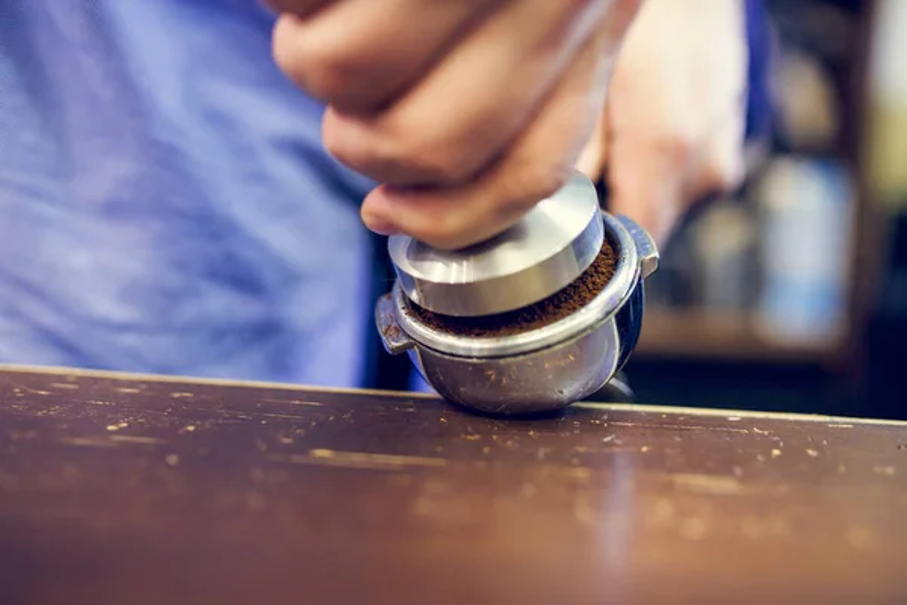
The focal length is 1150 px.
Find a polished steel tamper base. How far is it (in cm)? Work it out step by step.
Location: (507, 257)
Endpoints: (405, 294), (600, 224)
Size in the image = √((600 - 405)² + (294 - 224)²) = 207 px
Real size ≈ 5.8 cm
Distance = focal length × real size / size in the image = 1150 × 5.8 / 207 = 32.2 cm
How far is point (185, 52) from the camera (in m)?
0.458
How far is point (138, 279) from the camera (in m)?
0.440
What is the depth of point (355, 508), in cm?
27.9
